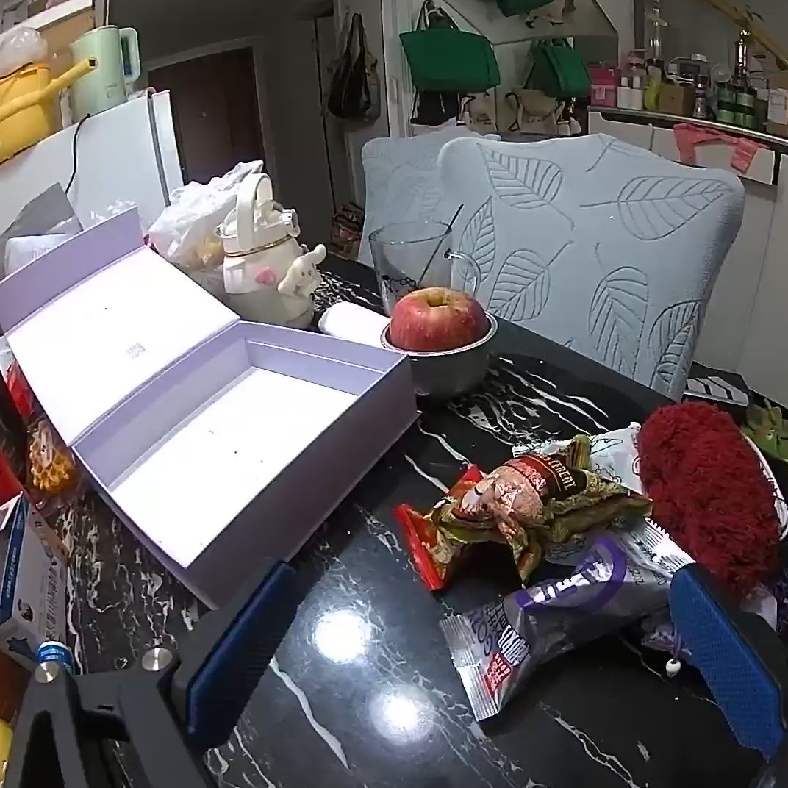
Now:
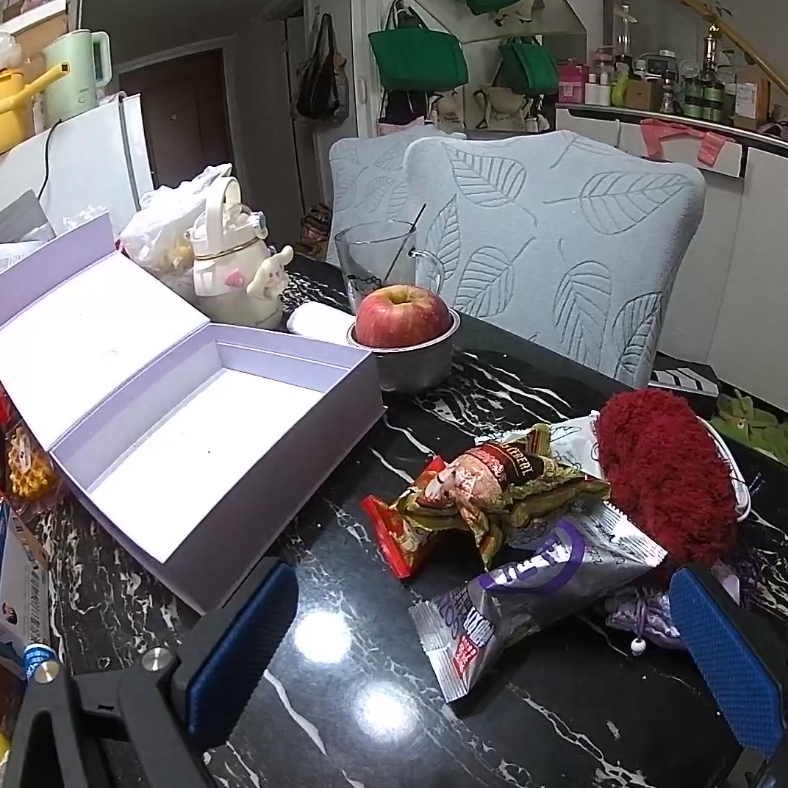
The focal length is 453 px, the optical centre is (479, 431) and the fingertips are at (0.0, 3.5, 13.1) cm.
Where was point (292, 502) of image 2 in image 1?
[322, 507]
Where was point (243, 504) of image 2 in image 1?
[271, 509]
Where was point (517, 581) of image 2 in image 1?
[556, 599]
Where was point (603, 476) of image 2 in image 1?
[645, 492]
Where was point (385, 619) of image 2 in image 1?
[414, 631]
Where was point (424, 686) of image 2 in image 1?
[452, 702]
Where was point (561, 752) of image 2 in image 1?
[589, 773]
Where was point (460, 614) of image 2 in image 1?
[495, 631]
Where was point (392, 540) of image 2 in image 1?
[425, 551]
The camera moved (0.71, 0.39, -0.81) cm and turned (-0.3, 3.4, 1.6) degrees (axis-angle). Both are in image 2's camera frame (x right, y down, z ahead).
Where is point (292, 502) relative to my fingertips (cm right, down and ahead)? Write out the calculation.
Match in image 1: (322, 507)
Lens distortion: small
With the camera's turn undone = (322, 507) rotated by (0.3, -3.4, -1.6) degrees = (294, 511)
Parallax in y = 511 - 502 = 9 px, too small to triangulate
Depth ≈ 28.3 cm
Right of the camera ≈ -12.5 cm
Down from the camera ≈ 4.8 cm
Offset = (right, down, depth) - fingertips = (-12.5, 4.8, 28.3) - (0.0, 3.5, 13.1) = (-12.5, 1.3, 15.2) cm
Would the fingertips close on that exact spot? no
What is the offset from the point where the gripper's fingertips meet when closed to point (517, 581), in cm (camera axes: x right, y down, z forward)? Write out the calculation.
Match in image 1: (556, 599)
Lens distortion: too large to triangulate
Depth ≈ 19.2 cm
Right of the camera ≈ 1.7 cm
Down from the camera ≈ 6.6 cm
Offset = (right, down, depth) - fingertips = (1.7, 6.6, 19.2) - (0.0, 3.5, 13.1) = (1.7, 3.1, 6.1) cm
Would the fingertips close on that exact spot? no
